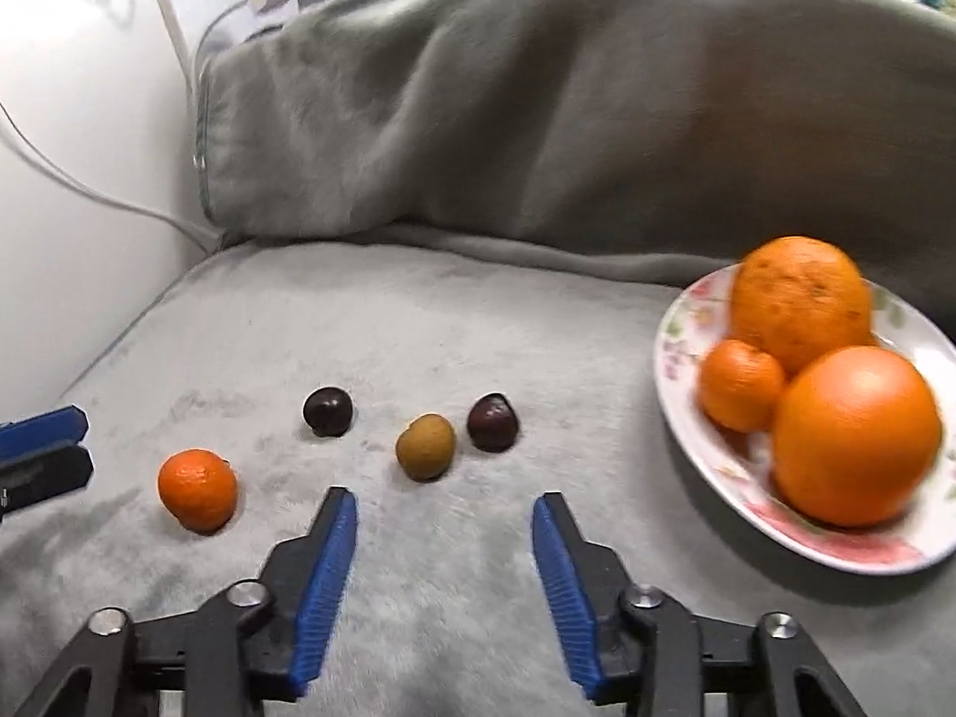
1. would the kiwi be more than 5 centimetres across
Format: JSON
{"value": false}
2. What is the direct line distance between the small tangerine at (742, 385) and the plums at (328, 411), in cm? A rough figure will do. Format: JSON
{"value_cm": 18}
